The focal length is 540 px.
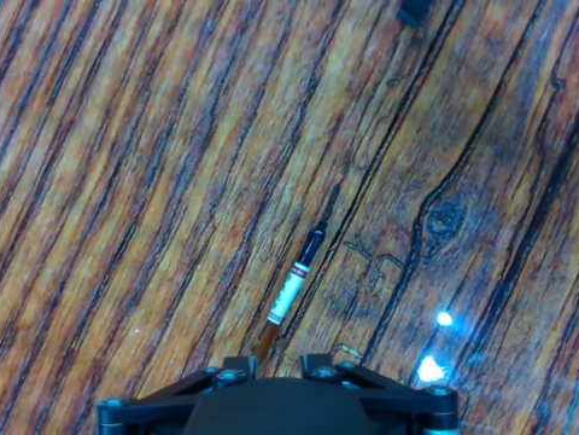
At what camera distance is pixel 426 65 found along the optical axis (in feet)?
1.05

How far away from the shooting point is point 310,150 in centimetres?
31.6

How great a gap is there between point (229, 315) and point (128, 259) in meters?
0.07

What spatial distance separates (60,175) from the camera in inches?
12.32

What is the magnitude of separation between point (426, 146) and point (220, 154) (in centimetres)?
11.9

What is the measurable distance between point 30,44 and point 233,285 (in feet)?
0.60

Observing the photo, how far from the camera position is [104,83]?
31.6 cm

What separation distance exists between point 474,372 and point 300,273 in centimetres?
11.4

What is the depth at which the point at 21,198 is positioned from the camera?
31.2 cm

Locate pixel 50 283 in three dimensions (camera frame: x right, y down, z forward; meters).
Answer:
(-0.137, 0.038, 0.310)

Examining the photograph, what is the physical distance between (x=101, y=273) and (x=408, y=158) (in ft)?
0.62

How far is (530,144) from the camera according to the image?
31.8cm

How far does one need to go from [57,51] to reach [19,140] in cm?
5.6

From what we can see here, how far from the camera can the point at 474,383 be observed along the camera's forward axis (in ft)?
1.02

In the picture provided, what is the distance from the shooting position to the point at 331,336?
312 mm

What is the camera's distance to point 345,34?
319 millimetres

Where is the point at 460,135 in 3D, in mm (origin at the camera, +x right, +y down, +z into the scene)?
(98, -47, 317)

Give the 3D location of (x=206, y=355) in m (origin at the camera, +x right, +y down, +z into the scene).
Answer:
(-0.047, 0.079, 0.310)
